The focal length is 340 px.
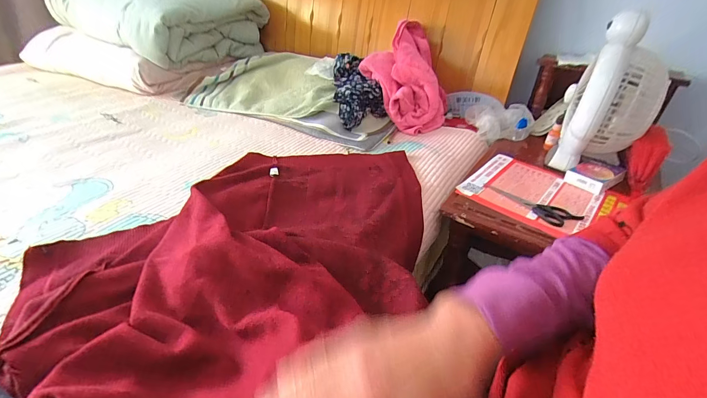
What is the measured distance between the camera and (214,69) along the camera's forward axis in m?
1.12

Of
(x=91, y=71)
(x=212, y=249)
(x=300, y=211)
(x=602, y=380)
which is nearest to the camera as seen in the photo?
(x=602, y=380)

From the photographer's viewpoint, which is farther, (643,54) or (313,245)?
(643,54)

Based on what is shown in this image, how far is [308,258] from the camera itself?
449 mm

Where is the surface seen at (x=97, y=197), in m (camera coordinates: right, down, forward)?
(-0.466, -0.002, 0.618)

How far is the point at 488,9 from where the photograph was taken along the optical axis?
90.3cm

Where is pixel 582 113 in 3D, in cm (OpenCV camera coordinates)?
(43.2, -16.2, 64.0)

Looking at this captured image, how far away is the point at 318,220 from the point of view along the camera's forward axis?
57.3cm

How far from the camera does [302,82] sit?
96.6cm

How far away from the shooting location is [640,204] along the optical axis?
29.3 centimetres

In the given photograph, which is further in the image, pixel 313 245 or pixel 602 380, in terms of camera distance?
pixel 313 245

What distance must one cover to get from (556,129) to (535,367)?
66.0 centimetres

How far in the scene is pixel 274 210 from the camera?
577mm

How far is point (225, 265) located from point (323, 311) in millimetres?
128

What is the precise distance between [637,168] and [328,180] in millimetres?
579

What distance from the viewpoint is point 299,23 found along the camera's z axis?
129.0cm

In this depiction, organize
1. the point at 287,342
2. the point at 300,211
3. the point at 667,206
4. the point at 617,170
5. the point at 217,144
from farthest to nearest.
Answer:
the point at 217,144
the point at 617,170
the point at 300,211
the point at 287,342
the point at 667,206

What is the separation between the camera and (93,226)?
21.62 inches

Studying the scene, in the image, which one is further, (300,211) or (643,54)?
(643,54)

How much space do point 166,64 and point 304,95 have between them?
1.473 feet

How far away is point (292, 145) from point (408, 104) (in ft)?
1.05

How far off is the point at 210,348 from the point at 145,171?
0.49 metres

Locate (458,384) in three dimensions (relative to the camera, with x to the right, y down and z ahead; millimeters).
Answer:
(64, 113, 207)
